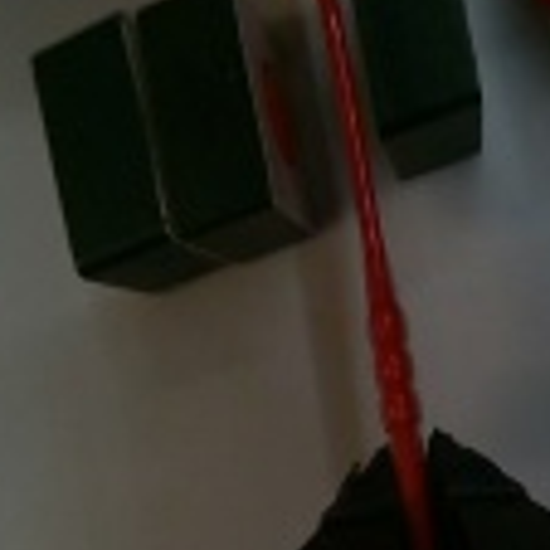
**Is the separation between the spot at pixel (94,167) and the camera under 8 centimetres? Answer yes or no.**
no

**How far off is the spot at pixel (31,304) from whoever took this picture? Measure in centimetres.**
approx. 21.7 centimetres

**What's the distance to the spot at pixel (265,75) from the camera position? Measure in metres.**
approx. 0.176 metres

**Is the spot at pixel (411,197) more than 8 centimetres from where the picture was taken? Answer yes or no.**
yes

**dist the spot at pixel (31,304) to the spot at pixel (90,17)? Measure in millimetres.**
approx. 59 millimetres

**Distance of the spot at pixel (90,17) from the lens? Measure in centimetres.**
approx. 21.7 centimetres

